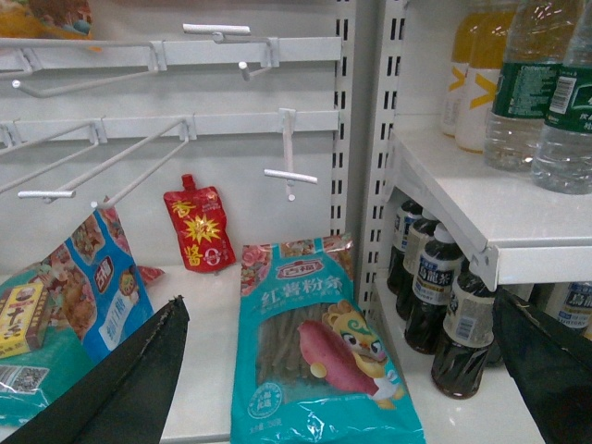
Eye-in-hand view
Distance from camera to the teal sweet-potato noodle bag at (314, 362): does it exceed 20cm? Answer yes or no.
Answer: Yes.
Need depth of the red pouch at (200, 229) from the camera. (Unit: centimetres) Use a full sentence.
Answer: The camera is separated from the red pouch at (200, 229) by 64.0cm.
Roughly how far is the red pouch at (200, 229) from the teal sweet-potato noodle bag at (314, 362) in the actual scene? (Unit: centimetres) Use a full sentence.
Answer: From the red pouch at (200, 229) to the teal sweet-potato noodle bag at (314, 362) it is 32.1cm.
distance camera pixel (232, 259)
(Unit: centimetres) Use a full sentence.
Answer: The camera is separated from pixel (232, 259) by 67.8cm.
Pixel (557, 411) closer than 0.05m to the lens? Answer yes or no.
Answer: No.
